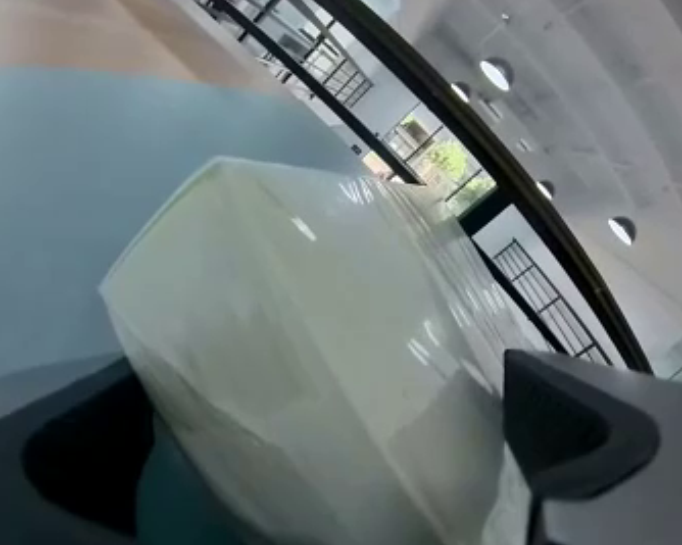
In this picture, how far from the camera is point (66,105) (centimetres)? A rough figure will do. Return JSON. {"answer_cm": 14}
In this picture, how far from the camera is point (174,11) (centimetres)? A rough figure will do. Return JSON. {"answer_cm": 39}
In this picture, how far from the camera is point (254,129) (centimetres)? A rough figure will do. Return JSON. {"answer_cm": 34}
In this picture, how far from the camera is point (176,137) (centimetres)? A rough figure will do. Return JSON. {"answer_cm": 22}
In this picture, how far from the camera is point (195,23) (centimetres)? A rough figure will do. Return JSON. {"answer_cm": 43}
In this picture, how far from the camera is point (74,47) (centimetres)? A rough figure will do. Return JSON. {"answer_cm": 16}
